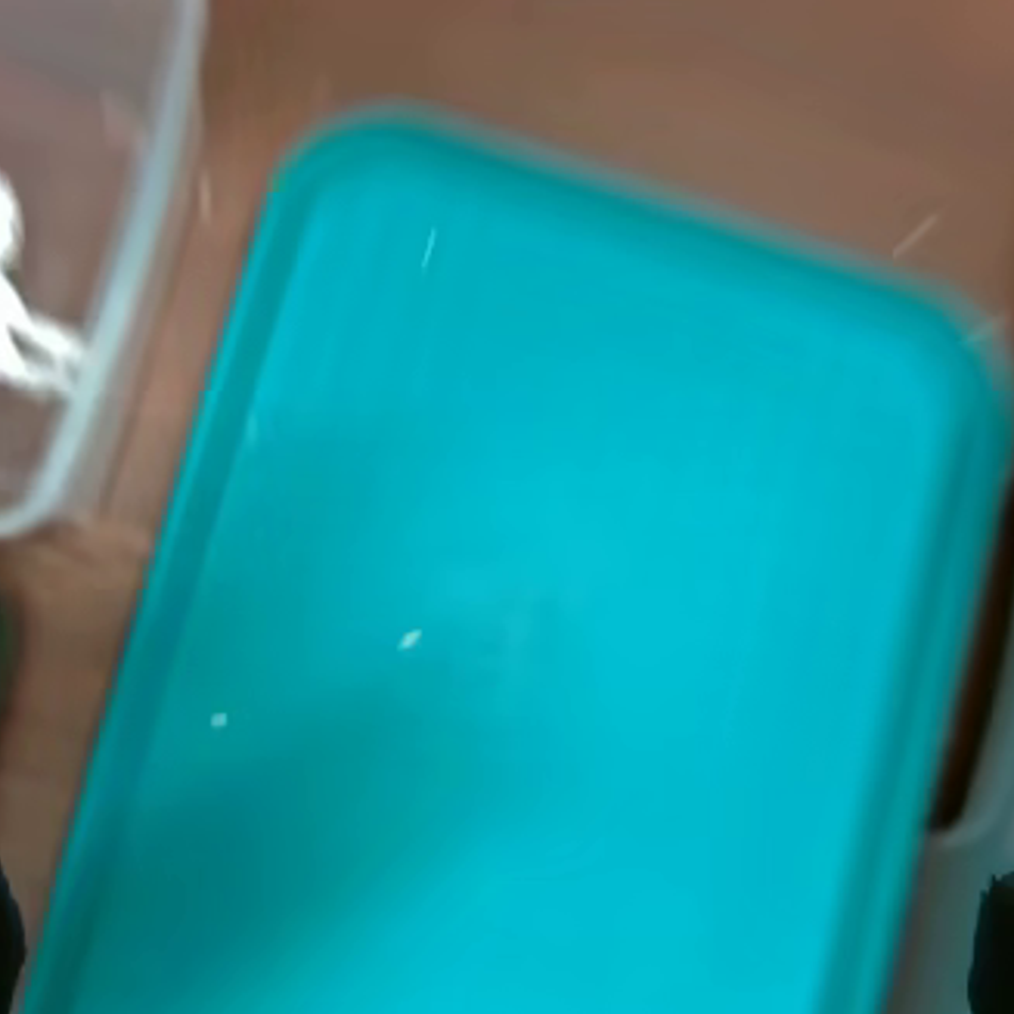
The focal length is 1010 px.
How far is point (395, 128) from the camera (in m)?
0.382
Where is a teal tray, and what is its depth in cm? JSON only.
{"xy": [500, 820], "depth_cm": 38.1}
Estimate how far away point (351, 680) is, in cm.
37.5
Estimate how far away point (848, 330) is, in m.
0.416
